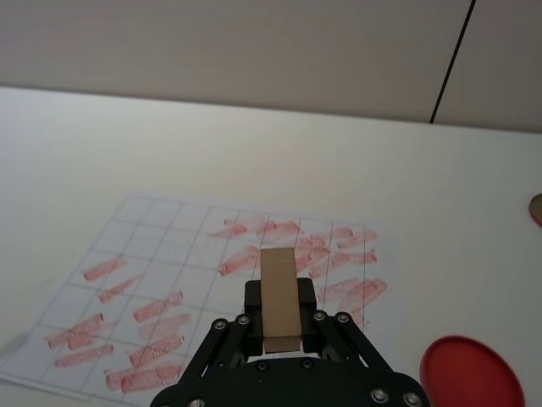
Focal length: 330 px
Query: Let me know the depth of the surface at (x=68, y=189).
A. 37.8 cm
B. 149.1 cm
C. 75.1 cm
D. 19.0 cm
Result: A.
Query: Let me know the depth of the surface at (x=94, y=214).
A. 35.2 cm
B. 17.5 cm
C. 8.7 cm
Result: A.
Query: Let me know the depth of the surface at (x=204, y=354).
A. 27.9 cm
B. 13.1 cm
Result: B.
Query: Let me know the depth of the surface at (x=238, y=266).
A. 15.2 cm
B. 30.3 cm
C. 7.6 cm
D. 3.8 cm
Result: B.
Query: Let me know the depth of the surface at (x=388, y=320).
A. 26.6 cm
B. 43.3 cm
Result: A.
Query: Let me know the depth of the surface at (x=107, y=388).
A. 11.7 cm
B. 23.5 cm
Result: B.
